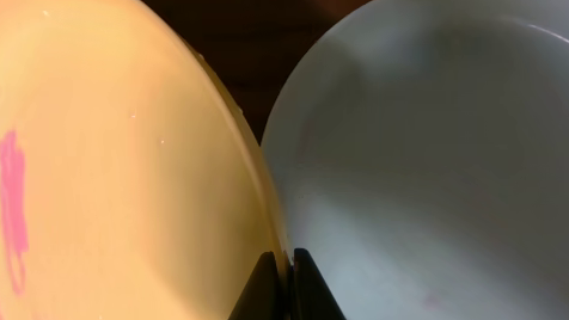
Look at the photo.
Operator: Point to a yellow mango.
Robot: not in the image
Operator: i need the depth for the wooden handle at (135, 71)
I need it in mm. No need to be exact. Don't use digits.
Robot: no wooden handle in view
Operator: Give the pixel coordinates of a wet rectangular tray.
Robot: no wet rectangular tray in this image
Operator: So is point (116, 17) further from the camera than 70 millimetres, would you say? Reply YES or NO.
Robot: YES
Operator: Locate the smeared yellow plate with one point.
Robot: (75, 166)
